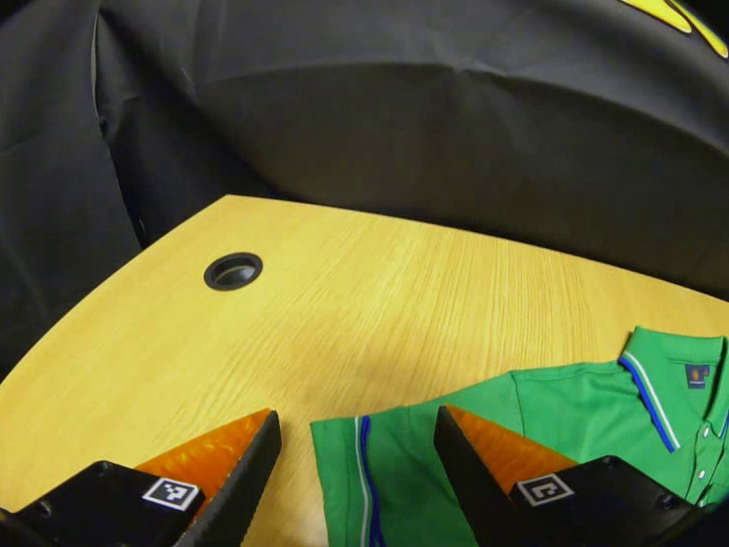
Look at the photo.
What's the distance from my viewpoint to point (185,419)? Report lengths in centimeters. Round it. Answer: Around 14cm.
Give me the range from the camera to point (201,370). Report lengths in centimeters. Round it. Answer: It's 17cm away.
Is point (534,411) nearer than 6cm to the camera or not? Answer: No
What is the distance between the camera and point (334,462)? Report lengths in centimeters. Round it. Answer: 13cm from the camera.
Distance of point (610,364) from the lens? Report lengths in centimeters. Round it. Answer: Its depth is about 16cm.
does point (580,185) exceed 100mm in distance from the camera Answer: Yes
